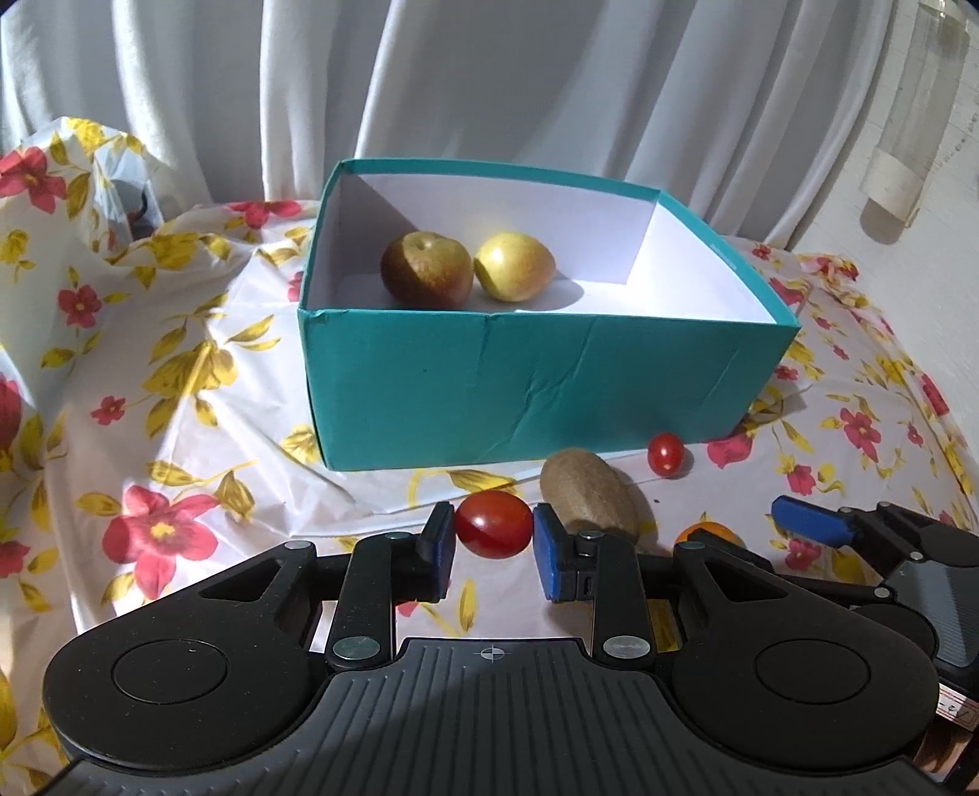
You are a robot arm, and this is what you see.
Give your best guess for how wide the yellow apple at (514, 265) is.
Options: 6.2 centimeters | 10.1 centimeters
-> 6.2 centimeters
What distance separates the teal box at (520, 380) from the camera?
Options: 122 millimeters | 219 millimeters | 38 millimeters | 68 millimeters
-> 219 millimeters
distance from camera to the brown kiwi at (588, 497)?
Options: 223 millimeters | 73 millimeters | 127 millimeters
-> 223 millimeters
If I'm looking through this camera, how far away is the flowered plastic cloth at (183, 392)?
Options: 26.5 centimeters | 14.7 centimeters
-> 26.5 centimeters
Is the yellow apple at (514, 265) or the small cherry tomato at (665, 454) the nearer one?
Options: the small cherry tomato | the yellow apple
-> the small cherry tomato
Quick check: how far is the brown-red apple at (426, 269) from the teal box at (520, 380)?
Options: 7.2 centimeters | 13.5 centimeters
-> 13.5 centimeters
